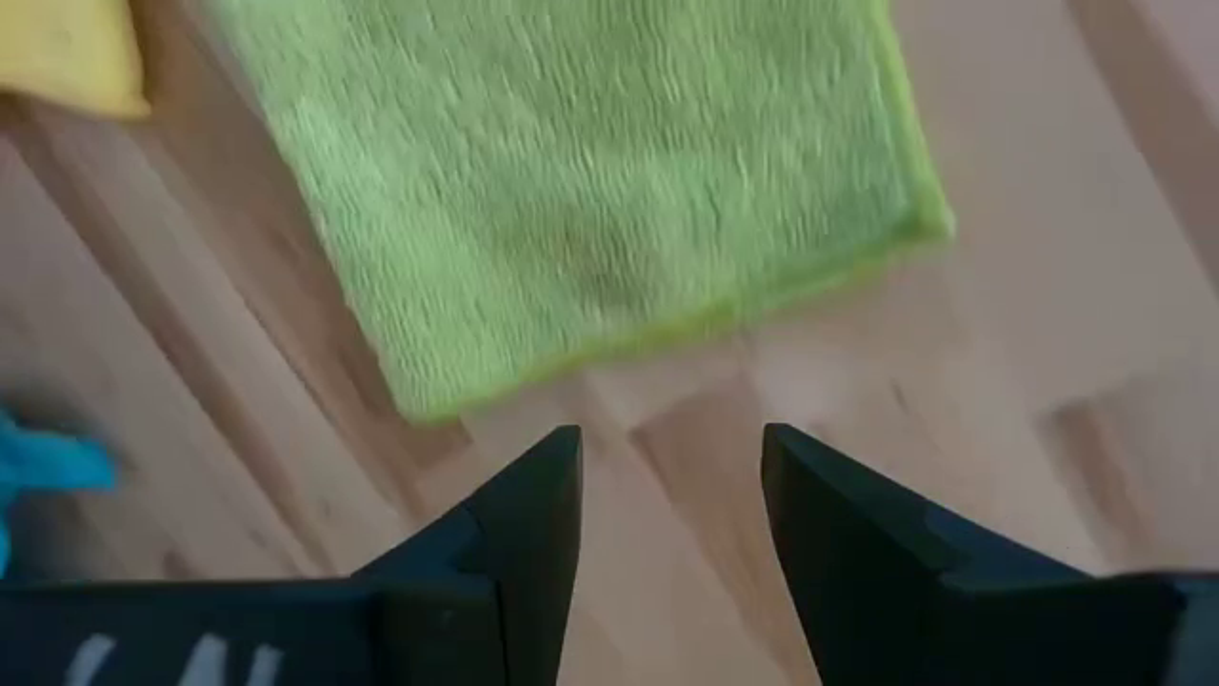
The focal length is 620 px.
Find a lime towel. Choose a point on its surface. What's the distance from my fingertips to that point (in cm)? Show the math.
Where the fingertips would meet: pixel (677, 450), depth ≈ 10.9 cm
Lime towel: pixel (602, 172), depth ≈ 15.7 cm
Forward = object depth - fingertip depth = 15.7 - 10.9 = 4.8 cm
Right of the fingertips ≈ -1.4 cm
Down from the fingertips ≈ -6.2 cm
Straight-line distance = √(forward² + right² + down²) = √(4.8² + (-1.4)² + (-6.2)²) = 8.0 cm
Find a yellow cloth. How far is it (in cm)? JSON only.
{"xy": [69, 54], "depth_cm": 17.2}
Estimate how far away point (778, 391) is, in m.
0.16
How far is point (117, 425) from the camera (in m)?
0.23
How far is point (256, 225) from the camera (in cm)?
18.8
